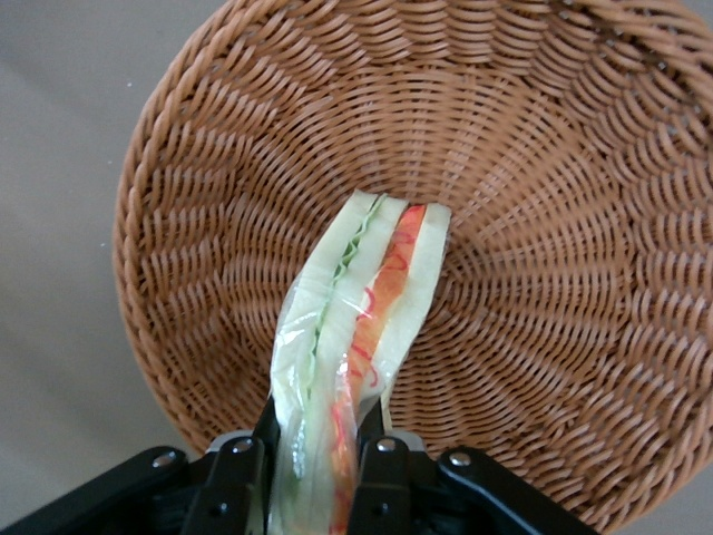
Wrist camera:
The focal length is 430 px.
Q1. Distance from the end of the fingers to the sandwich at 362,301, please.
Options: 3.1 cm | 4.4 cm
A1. 4.4 cm

